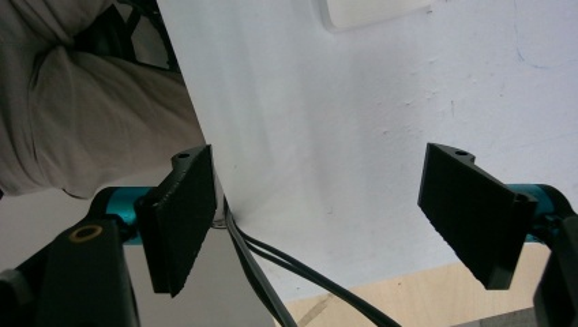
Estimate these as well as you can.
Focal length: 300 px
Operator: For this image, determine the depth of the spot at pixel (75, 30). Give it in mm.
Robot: Around 426 millimetres.
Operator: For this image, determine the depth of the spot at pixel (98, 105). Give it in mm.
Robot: Around 386 millimetres.
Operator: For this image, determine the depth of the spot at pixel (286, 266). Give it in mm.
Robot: Around 325 millimetres.
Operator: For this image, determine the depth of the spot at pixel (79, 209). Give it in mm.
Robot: Around 981 millimetres.
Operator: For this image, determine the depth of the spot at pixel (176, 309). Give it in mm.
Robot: Around 1135 millimetres.
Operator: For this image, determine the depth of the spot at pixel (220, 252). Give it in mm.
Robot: Around 1070 millimetres.
